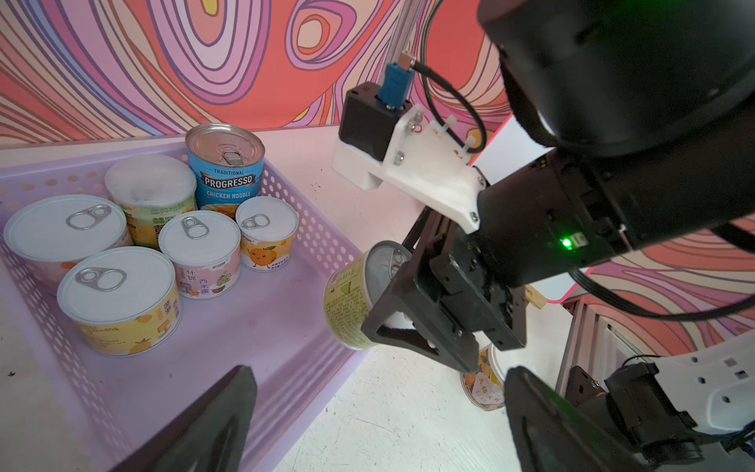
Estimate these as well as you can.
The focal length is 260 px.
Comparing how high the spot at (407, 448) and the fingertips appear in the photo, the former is lower.
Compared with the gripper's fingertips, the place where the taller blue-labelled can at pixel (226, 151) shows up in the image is higher.
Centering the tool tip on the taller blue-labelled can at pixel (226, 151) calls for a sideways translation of 7.2 in left.
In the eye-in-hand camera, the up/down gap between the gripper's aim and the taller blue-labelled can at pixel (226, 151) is 1.0 in up.
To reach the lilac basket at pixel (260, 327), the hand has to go left.
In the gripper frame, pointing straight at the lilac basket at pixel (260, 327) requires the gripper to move down.
